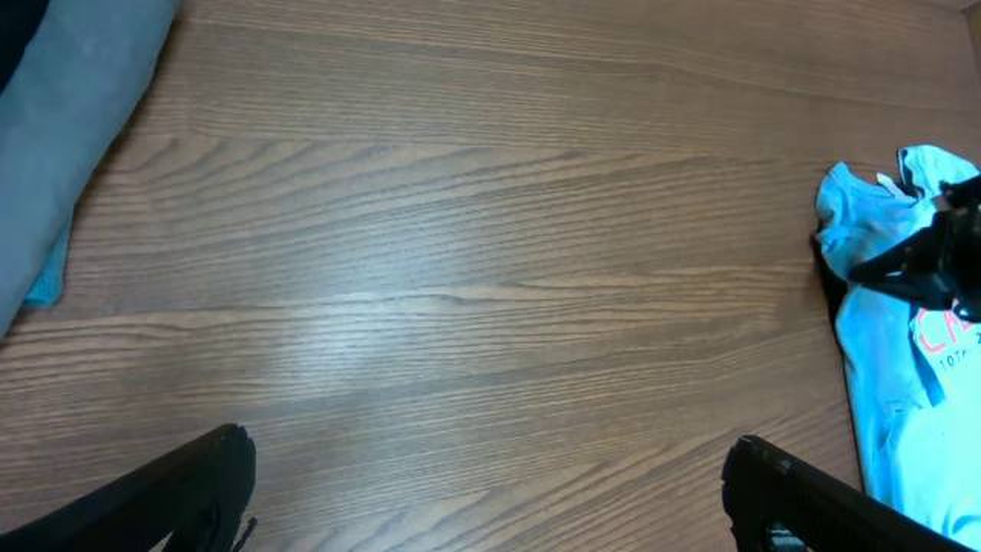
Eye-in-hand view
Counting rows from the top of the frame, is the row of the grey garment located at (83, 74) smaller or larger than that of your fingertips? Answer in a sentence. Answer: The row number is smaller for the grey garment located at (83, 74).
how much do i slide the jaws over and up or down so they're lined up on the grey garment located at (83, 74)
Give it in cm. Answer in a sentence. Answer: That's 22.7 cm to the left and 5.3 cm up.
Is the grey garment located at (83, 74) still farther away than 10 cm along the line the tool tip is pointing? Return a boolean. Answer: True
